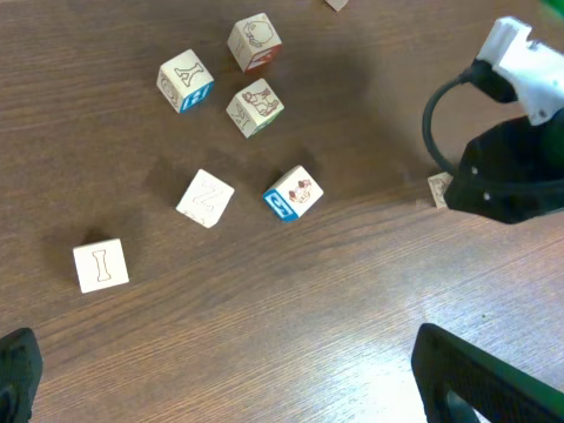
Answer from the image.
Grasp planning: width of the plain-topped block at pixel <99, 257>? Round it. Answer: 1 inch
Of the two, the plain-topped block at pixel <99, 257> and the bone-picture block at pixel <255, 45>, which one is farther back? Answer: the bone-picture block
